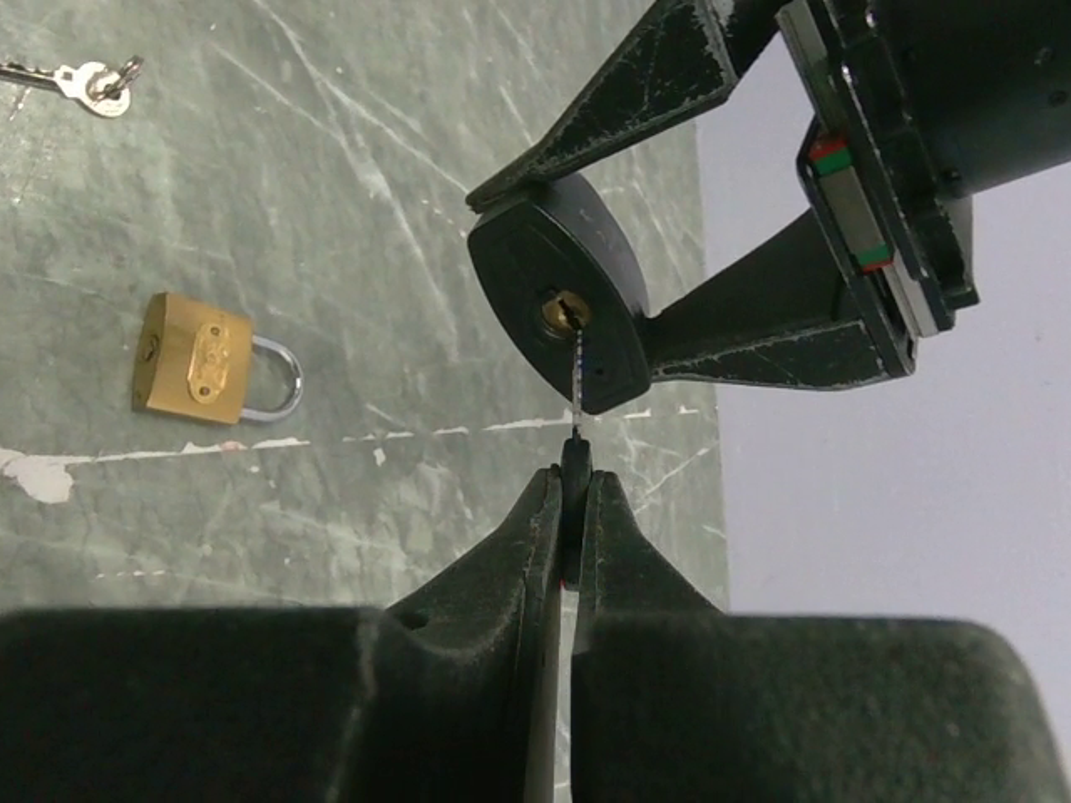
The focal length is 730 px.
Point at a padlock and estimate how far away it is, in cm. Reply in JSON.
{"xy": [199, 342], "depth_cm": 22.9}
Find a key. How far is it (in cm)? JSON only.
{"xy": [87, 82], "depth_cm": 21.5}
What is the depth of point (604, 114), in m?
0.157
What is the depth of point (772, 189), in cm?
69.1
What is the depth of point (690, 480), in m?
0.633
